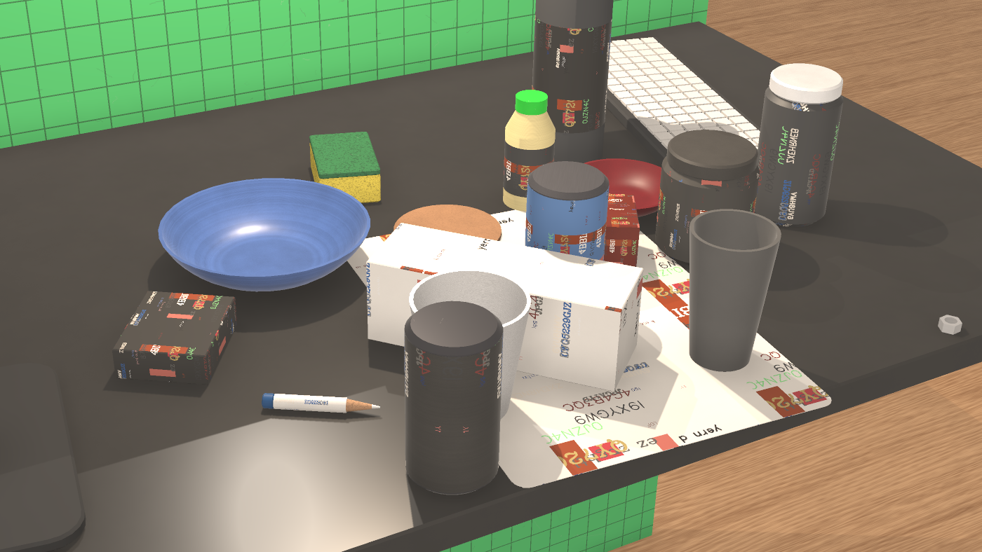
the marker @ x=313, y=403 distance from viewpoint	1.04 metres
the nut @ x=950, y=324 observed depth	1.16 metres
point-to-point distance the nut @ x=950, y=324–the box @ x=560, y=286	0.34 metres
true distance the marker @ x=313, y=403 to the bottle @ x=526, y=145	0.38 metres
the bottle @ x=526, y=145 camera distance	1.30 metres
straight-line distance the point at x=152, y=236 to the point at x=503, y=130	0.41 metres
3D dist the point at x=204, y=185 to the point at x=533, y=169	0.33 metres
